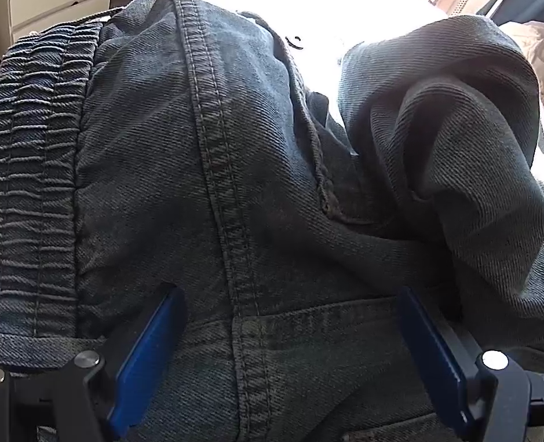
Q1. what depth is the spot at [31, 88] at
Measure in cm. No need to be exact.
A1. 12 centimetres

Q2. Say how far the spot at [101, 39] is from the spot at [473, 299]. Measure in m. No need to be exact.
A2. 0.19 metres

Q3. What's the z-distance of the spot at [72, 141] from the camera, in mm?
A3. 123 millimetres

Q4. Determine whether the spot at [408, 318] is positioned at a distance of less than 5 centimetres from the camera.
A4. no

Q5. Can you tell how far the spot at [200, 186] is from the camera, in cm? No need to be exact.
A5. 11 centimetres

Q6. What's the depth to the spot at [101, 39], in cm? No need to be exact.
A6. 14 centimetres

